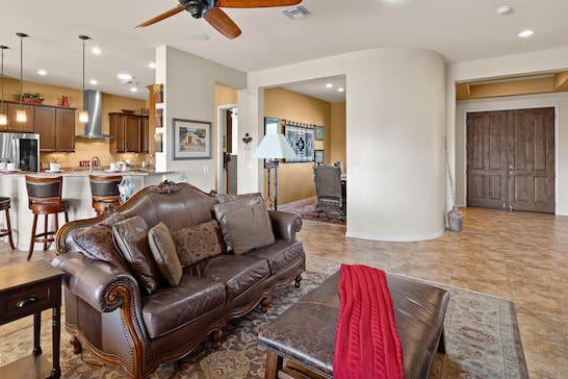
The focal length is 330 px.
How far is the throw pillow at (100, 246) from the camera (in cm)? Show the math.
Edge pixels: (104, 224), (125, 269)
Actual size ≈ 30.8 cm
Apparent size = √((125 − 104)² + (269 − 224)²) = 50 px
Distance = focal length × actual size / apparent size = 330 × 30.8 / 50 = 203.3 cm
